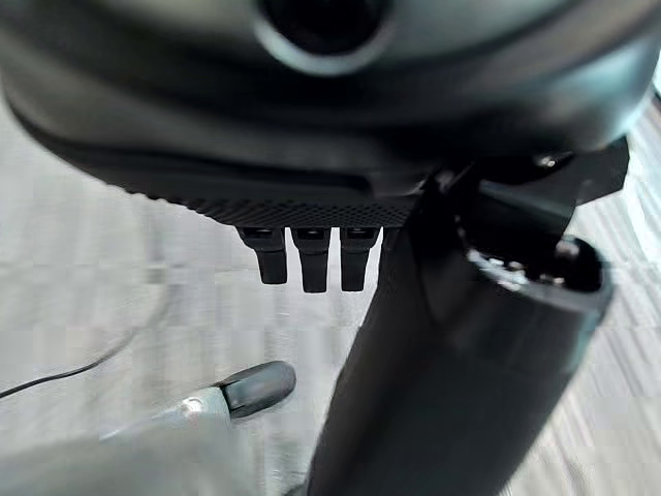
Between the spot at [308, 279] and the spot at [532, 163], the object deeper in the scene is the spot at [308, 279].
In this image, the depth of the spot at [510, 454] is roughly 8 cm.
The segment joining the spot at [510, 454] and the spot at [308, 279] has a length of 11 cm.
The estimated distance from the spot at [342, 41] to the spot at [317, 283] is 13 cm.
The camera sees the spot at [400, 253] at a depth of 8 cm.
